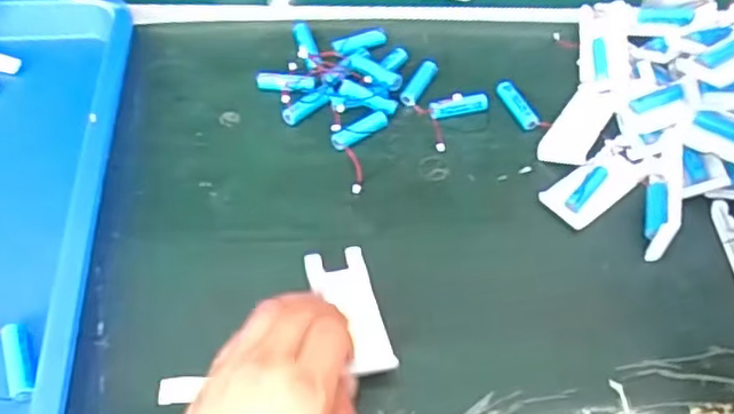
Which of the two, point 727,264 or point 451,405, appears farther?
point 727,264

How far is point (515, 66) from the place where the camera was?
0.626 meters

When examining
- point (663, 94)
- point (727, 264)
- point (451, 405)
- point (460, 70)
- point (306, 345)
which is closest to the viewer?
point (306, 345)

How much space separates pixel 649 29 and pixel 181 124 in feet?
1.365

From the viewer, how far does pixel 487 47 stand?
2.096ft

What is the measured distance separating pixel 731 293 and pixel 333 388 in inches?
12.06

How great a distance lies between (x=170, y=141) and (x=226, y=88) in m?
0.072

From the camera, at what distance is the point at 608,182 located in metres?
0.543

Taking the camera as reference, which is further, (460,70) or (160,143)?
(460,70)

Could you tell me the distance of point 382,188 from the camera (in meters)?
0.541

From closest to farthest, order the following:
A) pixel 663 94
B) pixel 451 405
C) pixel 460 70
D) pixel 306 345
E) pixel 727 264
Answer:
pixel 306 345, pixel 451 405, pixel 727 264, pixel 663 94, pixel 460 70

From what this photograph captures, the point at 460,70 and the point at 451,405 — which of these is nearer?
the point at 451,405

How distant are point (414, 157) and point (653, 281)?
203mm

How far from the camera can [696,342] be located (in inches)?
18.91

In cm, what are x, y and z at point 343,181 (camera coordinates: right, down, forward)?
(-1.8, -2.0, 54.4)

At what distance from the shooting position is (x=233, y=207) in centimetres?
53.2

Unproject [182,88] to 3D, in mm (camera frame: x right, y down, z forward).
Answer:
(-161, -103, 604)

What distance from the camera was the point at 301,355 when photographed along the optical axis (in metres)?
0.372

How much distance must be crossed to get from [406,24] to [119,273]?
0.344 m

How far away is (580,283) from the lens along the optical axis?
1.676 ft

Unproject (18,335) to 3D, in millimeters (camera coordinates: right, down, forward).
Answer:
(-219, 81, 436)

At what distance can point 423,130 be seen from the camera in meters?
0.581

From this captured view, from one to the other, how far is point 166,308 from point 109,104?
164 mm
